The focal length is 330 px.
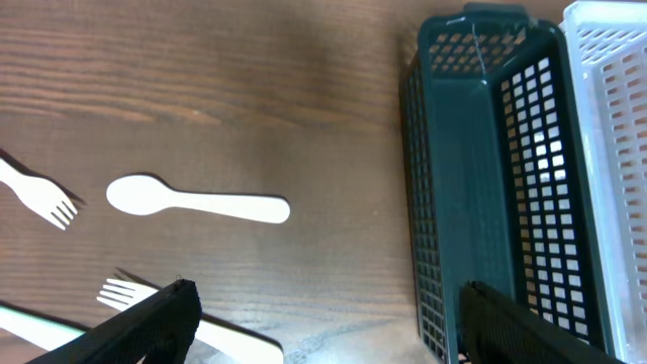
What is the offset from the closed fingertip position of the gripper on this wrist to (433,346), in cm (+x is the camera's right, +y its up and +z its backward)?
(8.9, -10.1, -17.2)

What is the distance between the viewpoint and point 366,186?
1.051 ft

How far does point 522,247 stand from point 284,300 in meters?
0.230

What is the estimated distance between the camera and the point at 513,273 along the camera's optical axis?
322 mm

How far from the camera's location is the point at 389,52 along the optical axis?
342 millimetres

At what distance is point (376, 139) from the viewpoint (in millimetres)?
328

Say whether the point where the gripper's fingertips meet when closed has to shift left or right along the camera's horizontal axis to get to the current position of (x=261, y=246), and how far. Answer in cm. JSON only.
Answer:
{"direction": "left", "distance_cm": 5.8}

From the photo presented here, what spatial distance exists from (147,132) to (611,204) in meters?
0.476

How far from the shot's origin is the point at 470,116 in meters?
0.341

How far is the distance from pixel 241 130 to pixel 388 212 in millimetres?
162

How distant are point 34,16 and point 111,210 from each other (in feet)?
0.636

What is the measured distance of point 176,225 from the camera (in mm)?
292

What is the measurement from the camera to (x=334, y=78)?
33.0cm

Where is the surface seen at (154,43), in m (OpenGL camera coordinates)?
(-0.164, 0.132, -0.310)

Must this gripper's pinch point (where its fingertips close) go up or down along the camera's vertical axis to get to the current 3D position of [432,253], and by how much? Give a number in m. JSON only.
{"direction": "down", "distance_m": 0.022}

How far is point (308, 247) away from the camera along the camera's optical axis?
1.002 feet

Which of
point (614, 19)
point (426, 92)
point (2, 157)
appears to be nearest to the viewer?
point (426, 92)

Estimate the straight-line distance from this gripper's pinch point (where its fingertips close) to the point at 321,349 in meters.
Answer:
0.232

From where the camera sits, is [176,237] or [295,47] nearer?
[176,237]

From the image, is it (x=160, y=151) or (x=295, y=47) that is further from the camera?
(x=295, y=47)

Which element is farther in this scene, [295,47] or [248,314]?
[295,47]

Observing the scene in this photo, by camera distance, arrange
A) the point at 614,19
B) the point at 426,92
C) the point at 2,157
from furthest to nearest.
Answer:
the point at 614,19 → the point at 2,157 → the point at 426,92

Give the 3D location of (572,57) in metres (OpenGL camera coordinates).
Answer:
(0.201, 0.102, -0.264)

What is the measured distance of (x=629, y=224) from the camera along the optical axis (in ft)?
1.098

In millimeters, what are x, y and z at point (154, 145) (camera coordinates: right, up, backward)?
(-157, 34, -298)

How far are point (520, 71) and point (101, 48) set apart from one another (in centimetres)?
39.3

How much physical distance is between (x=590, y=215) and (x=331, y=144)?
0.220m
